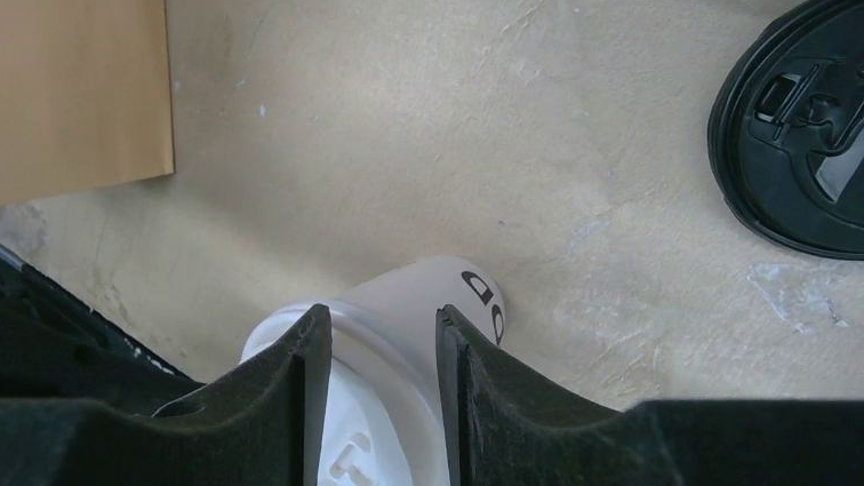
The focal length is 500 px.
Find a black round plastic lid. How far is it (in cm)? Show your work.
Pixel: (788, 110)
Opposite edges: (786, 15), (786, 245)
Size in the image = 245 - 15 = 230 px
Physical size ≈ 7.6 cm
Distance = focal length · physical size / size in the image = 500 · 7.6 / 230 = 16.5 cm
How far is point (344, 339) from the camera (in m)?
0.155
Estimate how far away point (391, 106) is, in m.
0.249
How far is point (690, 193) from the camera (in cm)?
19.8
